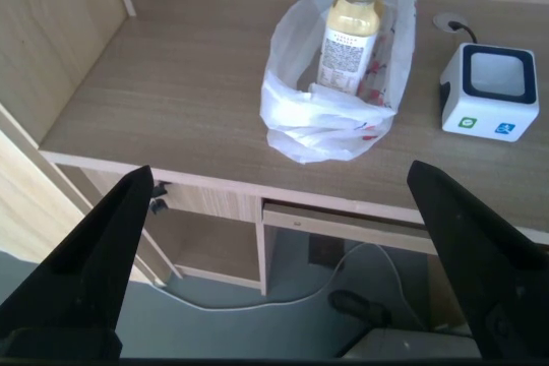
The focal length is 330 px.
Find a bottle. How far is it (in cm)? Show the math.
Location: (353, 18)
Edges: (325, 36), (373, 50)
Size in the image = sqrt((373 - 325)**2 + (50 - 36)**2) = 50 px
Real size ~ 5.6 cm
Distance = focal length * real size / size in the image = 330 * 5.6 / 50 = 37.0 cm
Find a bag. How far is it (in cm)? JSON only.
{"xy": [327, 123], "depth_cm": 36.0}
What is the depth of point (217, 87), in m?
0.48
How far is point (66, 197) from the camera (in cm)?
52.2
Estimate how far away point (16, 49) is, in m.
0.38
